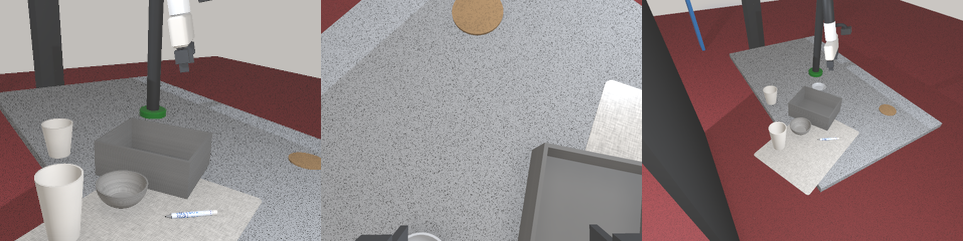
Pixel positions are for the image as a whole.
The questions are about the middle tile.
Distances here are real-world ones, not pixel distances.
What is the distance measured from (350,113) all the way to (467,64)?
0.199 m

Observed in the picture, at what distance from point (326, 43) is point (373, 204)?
276 mm

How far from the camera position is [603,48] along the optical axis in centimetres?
39.3

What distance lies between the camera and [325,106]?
381 mm

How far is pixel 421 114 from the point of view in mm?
375

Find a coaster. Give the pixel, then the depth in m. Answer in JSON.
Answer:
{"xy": [477, 16], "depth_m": 0.407}

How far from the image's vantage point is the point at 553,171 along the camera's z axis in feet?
1.140

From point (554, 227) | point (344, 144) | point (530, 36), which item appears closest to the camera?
point (554, 227)

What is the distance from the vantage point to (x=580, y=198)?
13.32 inches

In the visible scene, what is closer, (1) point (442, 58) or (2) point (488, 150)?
(2) point (488, 150)

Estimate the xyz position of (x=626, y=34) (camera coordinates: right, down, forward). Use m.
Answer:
(0.239, -0.142, 0.398)

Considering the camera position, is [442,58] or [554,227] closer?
[554,227]

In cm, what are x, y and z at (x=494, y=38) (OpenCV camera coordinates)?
(2.1, -13.6, 40.1)

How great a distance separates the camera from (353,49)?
0.402m

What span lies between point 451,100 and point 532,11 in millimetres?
206

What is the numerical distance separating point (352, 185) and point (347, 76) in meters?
0.174

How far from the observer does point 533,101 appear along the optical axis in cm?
37.6

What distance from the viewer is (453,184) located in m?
0.350
